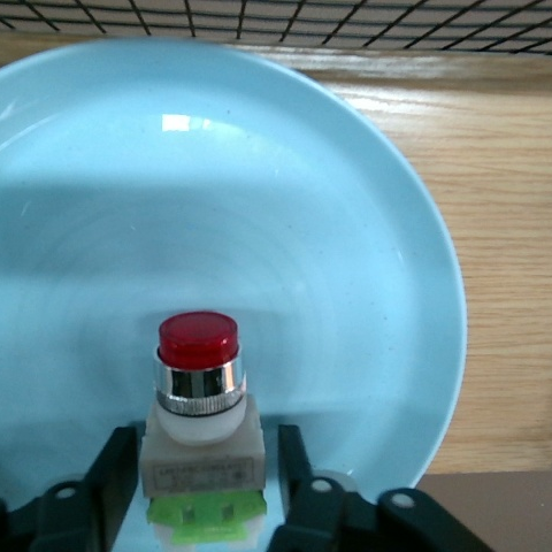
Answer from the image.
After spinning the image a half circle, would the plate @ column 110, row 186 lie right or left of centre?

right

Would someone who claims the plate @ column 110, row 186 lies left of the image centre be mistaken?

no

